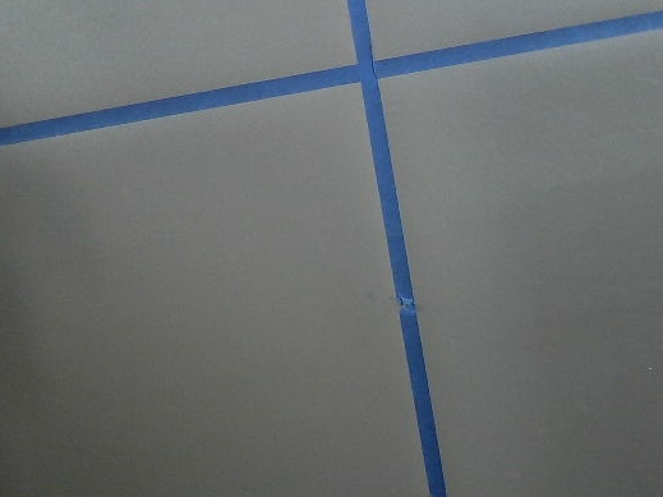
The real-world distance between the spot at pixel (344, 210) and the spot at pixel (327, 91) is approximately 7 cm.
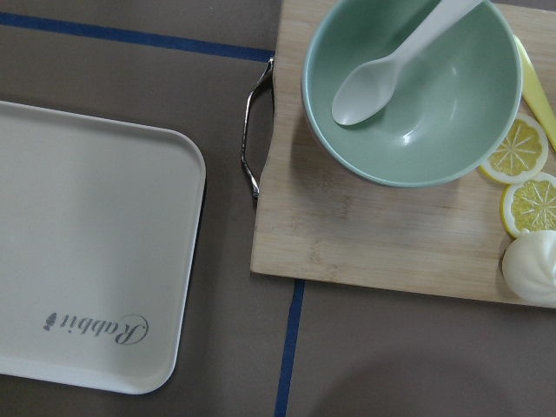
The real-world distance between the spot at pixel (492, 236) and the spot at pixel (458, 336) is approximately 9 cm.
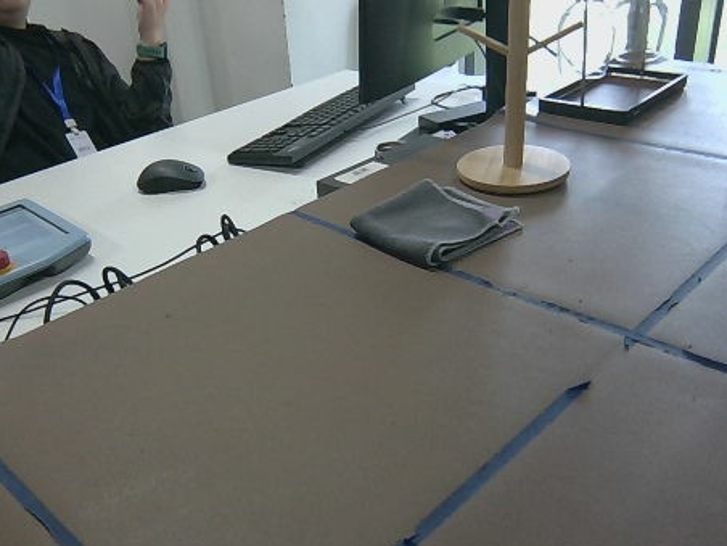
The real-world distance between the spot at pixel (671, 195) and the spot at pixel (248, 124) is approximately 86 cm.
